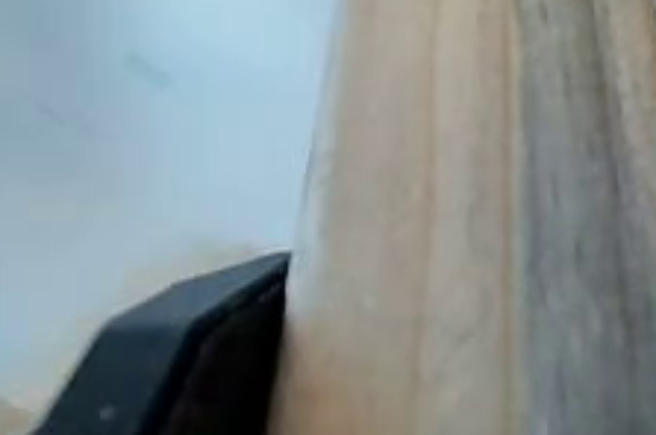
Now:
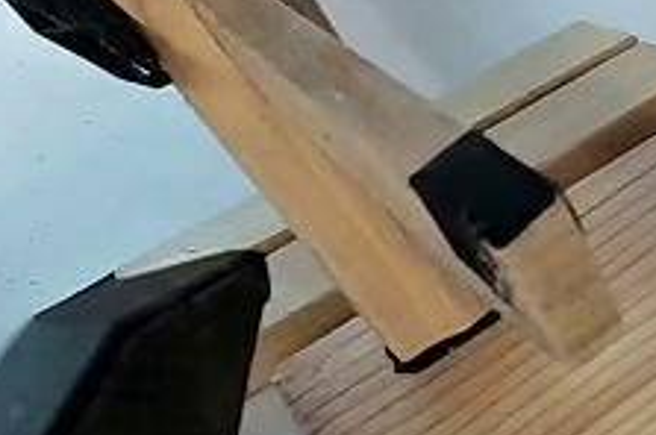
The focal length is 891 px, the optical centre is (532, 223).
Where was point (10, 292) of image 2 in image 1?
out of view
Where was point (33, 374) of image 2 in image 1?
on the gripper
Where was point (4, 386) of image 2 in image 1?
on the gripper
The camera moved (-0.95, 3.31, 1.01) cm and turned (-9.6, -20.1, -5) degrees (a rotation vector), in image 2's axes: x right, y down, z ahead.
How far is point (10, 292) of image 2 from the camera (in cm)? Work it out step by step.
Same point in image 1: out of view, so can't triangulate
Depth ≈ 33.3 cm
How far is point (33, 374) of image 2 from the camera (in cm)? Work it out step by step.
Same point in image 1: it moves with the camera, so can't triangulate
Depth ≈ 6.8 cm
